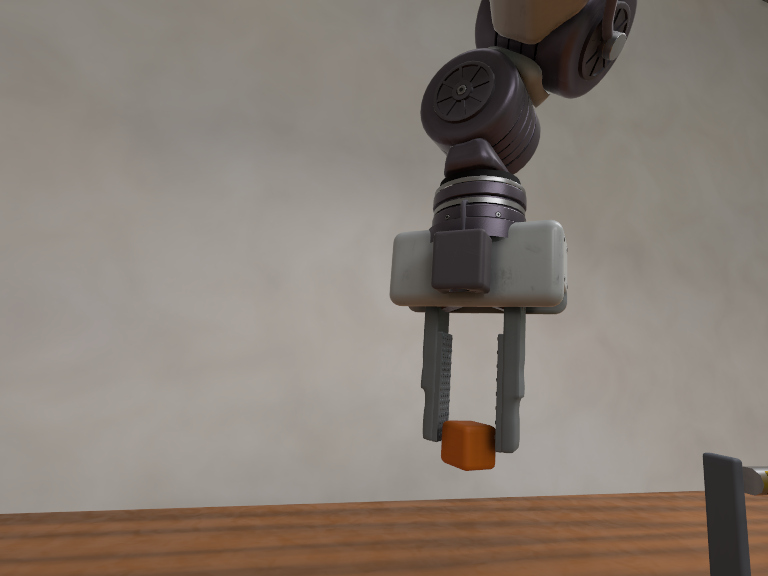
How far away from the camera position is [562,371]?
186.3cm

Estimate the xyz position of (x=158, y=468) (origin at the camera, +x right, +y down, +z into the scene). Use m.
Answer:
(-0.722, 0.578, 1.318)

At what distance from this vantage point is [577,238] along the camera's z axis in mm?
2007

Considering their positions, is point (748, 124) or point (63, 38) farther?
point (748, 124)

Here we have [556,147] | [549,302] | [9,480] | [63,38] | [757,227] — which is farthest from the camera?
[757,227]

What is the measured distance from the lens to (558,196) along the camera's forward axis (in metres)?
2.008

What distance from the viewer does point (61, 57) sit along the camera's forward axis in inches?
55.37

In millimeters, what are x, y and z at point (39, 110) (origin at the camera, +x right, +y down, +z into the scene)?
(-1140, -588, 1362)

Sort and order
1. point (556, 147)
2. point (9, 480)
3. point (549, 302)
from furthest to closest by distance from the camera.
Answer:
1. point (556, 147)
2. point (9, 480)
3. point (549, 302)

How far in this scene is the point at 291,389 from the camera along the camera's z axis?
4.863ft

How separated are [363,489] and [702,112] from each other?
282.6cm

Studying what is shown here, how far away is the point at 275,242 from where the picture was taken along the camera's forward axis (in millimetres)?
1542

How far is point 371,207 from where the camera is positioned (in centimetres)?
168.7

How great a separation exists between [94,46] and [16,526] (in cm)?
159.9

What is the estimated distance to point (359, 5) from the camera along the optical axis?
5.946 ft

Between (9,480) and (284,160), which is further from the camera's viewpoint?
(284,160)

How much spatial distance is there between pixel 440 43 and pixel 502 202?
1.995m

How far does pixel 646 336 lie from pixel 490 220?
2.208 m

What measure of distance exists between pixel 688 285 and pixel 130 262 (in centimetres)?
261.2

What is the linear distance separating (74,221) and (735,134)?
11.344 ft

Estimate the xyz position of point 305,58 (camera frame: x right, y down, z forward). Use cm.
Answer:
(-32.3, -94.4, 169.3)

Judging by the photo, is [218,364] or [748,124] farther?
[748,124]

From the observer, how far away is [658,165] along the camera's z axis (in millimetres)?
2266
